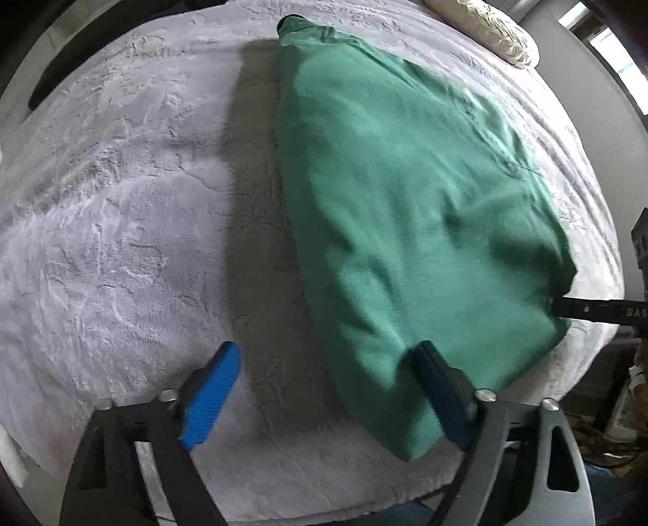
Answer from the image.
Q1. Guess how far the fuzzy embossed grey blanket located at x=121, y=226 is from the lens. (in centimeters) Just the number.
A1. 13.1

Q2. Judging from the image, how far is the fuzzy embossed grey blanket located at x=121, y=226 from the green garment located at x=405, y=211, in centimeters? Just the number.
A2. 18.5

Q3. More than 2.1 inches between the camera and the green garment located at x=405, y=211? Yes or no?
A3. yes

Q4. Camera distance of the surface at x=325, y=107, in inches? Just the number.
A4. 5.0

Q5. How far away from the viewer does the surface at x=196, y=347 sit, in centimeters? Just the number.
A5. 13.0

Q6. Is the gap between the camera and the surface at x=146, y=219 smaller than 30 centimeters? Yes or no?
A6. yes

